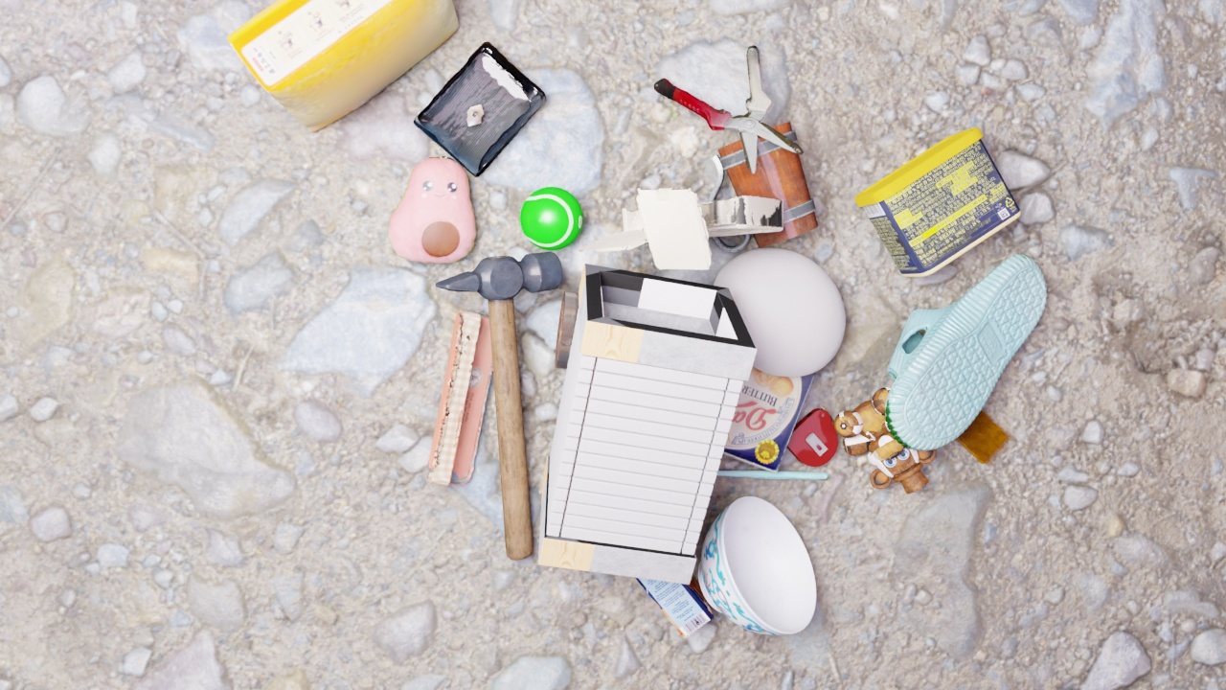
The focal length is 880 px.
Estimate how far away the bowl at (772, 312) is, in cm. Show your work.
Opposite edges: (757, 248), (817, 371)
Actual size ≈ 14.2 cm
Size in pixels = sqrt((817 - 757)^2 + (371 - 248)^2) = 137 px
Distance from the camera = focal length * actual size / size in pixels = 880 * 14.2 / 137 = 91.2 cm
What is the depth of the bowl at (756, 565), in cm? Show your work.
Opposite edges: (756, 496), (756, 632)
Actual size ≈ 14.2 cm
Size in pixels = 632 - 496 = 136 px
Distance from the camera = focal length * actual size / size in pixels = 880 * 14.2 / 136 = 91.9 cm
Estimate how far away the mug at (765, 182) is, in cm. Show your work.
Opposite edges: (764, 141), (764, 246)
Actual size ≈ 11.2 cm
Size in pixels = 246 - 141 = 105 px
Distance from the camera = focal length * actual size / size in pixels = 880 * 11.2 / 105 = 93.9 cm
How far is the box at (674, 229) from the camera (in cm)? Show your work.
Opposite edges: (614, 233), (780, 231)
Actual size ≈ 16.1 cm
Size in pixels = sqrt((780 - 614)^2 + (233 - 231)^2) = 166 px
Distance from the camera = focal length * actual size / size in pixels = 880 * 16.1 / 166 = 85.3 cm
